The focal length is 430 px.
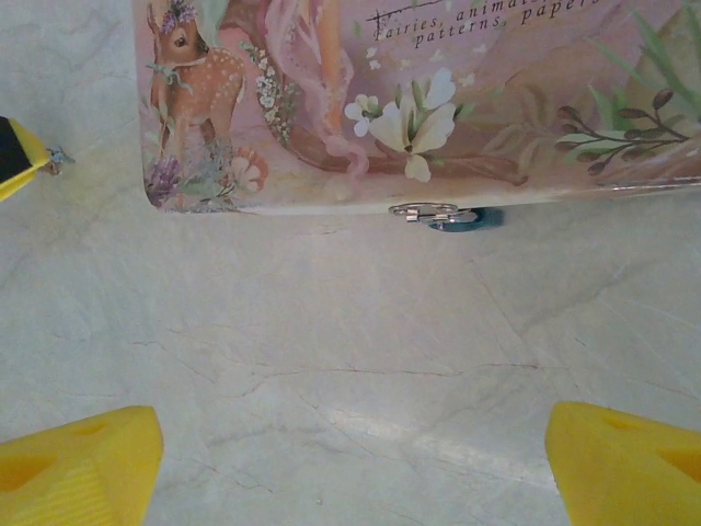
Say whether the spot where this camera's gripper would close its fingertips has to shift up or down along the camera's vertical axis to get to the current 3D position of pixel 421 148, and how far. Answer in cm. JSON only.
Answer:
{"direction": "up", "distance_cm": 7.0}

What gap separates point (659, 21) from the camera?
0.101 metres

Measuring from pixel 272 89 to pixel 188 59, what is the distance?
4.2 centimetres

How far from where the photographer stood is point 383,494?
0.815 feet

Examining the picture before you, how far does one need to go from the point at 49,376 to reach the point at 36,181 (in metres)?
0.180

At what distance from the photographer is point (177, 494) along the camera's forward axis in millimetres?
333

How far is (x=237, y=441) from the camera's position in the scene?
297mm

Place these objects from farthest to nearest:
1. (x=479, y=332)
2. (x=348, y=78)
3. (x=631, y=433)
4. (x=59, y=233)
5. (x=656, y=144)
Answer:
(x=59, y=233) → (x=479, y=332) → (x=348, y=78) → (x=656, y=144) → (x=631, y=433)

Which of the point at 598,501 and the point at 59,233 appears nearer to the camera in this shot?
the point at 598,501

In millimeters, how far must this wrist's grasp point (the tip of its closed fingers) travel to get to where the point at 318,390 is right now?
175

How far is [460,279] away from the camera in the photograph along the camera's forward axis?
215 millimetres

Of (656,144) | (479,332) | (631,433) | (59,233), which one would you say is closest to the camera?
(631,433)

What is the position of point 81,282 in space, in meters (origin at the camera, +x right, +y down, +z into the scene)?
(-0.222, 0.015, 0.360)

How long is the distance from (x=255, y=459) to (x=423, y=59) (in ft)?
0.878

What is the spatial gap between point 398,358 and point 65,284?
307 mm

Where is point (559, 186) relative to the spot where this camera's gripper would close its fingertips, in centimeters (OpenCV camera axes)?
(5.6, -5.6, 2.2)

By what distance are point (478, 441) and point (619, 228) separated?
0.122 m

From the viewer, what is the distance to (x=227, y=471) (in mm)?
305

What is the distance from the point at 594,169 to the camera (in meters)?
0.111

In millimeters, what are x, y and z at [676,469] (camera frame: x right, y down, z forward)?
(49, 30, 63)

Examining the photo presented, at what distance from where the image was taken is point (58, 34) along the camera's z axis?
0.338 m

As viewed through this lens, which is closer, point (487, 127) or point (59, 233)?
point (487, 127)

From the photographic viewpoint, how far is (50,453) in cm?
7.1

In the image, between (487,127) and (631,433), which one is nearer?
(631,433)

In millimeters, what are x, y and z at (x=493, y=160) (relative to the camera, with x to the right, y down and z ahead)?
(42, -30, 122)

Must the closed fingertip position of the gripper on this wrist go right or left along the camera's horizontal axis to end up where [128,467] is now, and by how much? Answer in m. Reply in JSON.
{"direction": "left", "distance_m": 0.043}

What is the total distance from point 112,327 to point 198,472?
0.135 m
